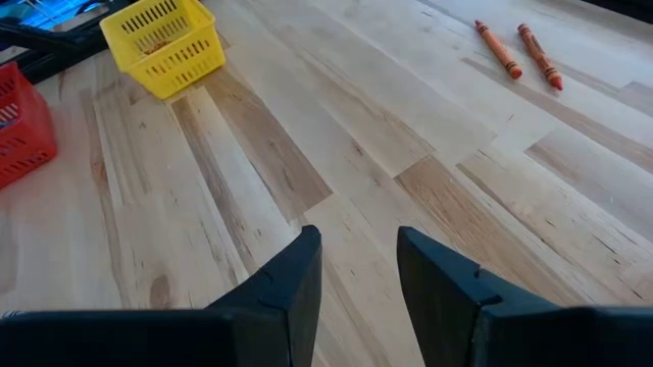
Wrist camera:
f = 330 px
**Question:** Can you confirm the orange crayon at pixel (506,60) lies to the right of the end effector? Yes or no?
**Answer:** Yes

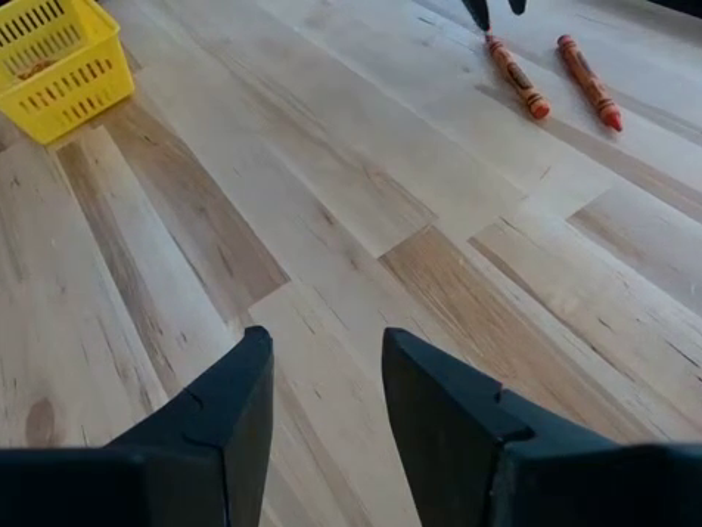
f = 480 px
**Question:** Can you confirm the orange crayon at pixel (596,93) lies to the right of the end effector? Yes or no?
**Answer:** Yes

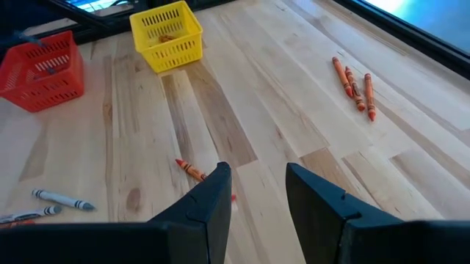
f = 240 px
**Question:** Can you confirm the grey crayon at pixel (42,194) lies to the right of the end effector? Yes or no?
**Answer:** No

